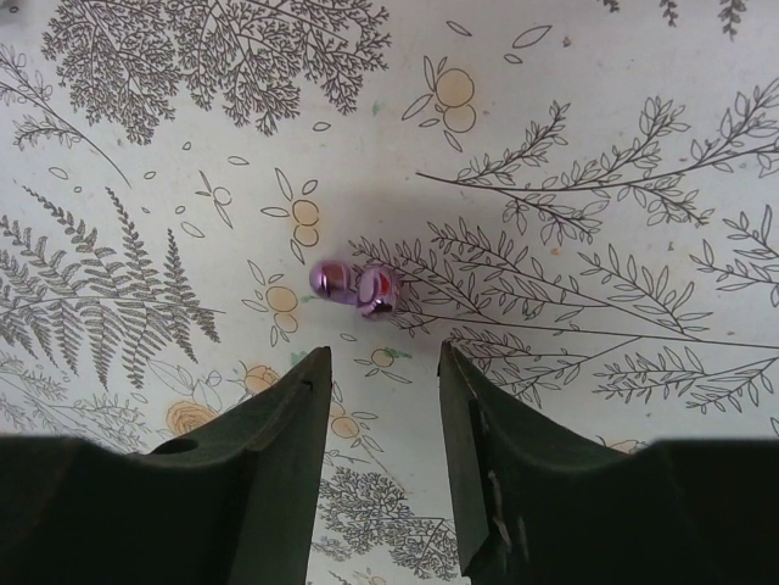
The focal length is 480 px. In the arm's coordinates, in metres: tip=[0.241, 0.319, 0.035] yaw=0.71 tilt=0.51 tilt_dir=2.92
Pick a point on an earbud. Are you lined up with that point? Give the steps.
Earbud: at (377, 293)
Going straight down, the gripper lands at: (404, 328)
Offset right in the image ≈ -0.007 m
Offset up in the image ≈ 0.016 m
Image right, in the arm's axes = (cos(yaw), sin(yaw)) = (cos(0.71), sin(0.71)) = (0.758, 0.652)
Image up, in the arm's axes = (-sin(yaw), cos(yaw)) = (-0.652, 0.758)
Move = offset right × image right + offset up × image up = -0.007 × (0.758, 0.652) + 0.016 × (-0.652, 0.758) = (-0.016, 0.008) m
Target = tip + move = (0.241, 0.319) + (-0.016, 0.008) = (0.225, 0.327) m
Distance to move = √((-0.016)² + 0.008²) = 0.018 m
Lined up (within 0.02 m)? 0.018 < 0.02, so yes
